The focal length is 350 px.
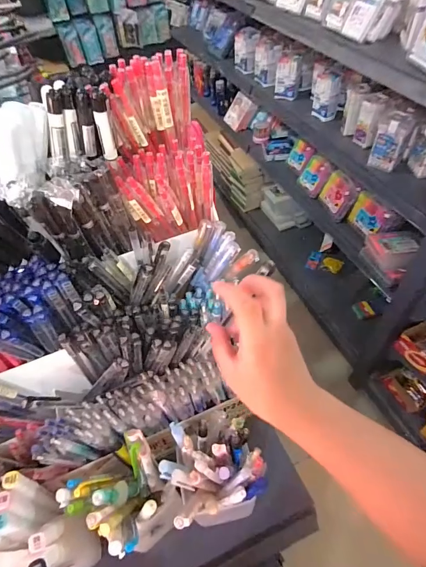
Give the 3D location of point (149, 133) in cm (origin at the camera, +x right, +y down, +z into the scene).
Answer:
(-6.2, -14.6, 34.8)

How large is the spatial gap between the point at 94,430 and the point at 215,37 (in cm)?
225.6

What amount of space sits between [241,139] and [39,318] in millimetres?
2032

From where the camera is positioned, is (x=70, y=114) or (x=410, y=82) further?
(x=410, y=82)

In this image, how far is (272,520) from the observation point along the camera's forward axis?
41.2cm

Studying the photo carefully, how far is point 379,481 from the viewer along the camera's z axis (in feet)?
1.037

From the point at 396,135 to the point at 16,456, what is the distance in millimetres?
1252

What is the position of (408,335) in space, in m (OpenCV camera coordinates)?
(0.662, 0.179, 1.169)

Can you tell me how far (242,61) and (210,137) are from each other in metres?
0.619

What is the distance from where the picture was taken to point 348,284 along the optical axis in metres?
1.769

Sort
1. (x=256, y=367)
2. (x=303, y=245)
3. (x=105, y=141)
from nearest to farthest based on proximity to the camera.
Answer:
(x=256, y=367) < (x=105, y=141) < (x=303, y=245)

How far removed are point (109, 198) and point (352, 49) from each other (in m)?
1.235

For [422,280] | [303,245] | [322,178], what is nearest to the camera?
[422,280]

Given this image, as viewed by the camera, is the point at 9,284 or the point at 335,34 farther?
the point at 335,34

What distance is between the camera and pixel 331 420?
1.041ft

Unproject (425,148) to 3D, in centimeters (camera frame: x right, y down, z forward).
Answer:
(66.6, -42.0, 112.0)

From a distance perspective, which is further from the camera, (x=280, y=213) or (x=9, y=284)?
(x=280, y=213)

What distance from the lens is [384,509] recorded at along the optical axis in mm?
307

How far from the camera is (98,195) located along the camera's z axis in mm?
314

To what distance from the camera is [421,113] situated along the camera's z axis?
1.091m

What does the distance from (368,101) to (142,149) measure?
118.6cm

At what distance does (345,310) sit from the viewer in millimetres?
1791

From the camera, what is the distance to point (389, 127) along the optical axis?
111.2cm
